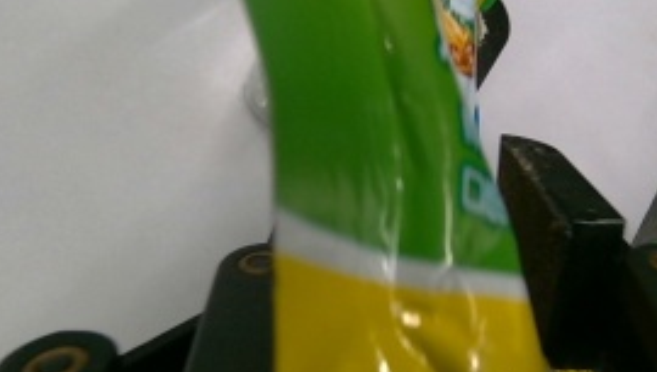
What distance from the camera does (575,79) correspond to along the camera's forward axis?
0.321 m

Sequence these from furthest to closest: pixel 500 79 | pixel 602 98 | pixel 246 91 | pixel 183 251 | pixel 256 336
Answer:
1. pixel 602 98
2. pixel 500 79
3. pixel 246 91
4. pixel 183 251
5. pixel 256 336

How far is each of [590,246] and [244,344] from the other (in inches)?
2.09

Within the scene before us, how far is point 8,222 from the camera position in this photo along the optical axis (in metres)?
0.203

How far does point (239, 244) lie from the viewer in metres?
0.230

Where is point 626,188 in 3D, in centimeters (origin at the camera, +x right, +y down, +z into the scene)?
(18.9, 0.2, 31.7)

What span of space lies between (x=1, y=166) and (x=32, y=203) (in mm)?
17

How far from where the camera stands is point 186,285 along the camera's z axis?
0.717ft

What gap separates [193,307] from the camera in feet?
0.715

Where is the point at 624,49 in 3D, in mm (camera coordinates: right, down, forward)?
(204, -94, 344)

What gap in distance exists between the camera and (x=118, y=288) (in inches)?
8.26

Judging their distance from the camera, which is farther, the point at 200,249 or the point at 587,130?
the point at 587,130

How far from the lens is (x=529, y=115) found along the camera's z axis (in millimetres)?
302

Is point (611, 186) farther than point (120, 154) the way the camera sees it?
Yes

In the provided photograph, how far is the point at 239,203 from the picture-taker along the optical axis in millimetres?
233

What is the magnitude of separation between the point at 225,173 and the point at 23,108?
79mm

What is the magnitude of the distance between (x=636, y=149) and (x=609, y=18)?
95 mm
